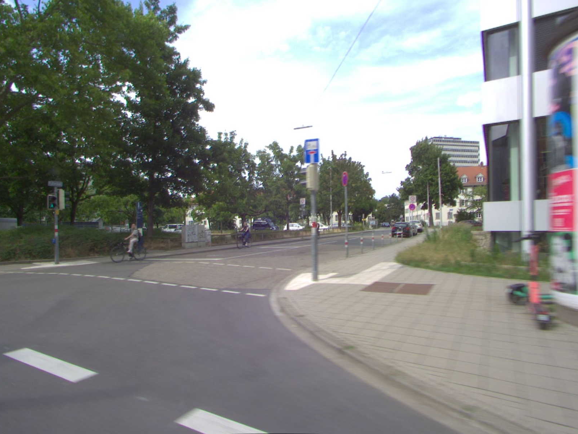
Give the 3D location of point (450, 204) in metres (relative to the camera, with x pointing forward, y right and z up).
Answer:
(78.01, 34.78, 2.46)

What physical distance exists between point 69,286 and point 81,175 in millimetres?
20763

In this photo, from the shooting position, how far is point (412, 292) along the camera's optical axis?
762 cm

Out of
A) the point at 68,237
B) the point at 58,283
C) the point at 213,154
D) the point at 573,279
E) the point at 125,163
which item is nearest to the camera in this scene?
the point at 573,279

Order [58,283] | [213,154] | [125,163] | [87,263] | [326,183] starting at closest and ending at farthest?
[58,283]
[87,263]
[125,163]
[213,154]
[326,183]

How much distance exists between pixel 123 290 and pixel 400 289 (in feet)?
20.7

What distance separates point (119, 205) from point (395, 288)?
3816 centimetres

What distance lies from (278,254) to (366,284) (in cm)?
905

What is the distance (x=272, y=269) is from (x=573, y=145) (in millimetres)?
8844

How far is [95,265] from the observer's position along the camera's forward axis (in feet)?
45.9

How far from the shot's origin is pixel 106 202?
1510 inches

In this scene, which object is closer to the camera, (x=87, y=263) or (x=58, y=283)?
(x=58, y=283)

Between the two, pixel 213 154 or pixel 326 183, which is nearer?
pixel 213 154

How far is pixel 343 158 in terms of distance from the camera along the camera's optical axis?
52.7 metres

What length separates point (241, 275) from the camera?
1085 centimetres

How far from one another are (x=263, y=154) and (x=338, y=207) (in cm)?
1569

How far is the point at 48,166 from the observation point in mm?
21865

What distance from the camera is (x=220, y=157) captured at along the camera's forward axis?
24297 mm

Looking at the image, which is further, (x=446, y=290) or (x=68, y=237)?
(x=68, y=237)

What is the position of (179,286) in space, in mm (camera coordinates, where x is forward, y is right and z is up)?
(8823, -2769, -1686)

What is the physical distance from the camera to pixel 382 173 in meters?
49.7

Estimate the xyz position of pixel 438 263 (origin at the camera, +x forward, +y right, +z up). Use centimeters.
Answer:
(1114, 459, -138)

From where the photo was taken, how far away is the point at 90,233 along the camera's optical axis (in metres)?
18.7
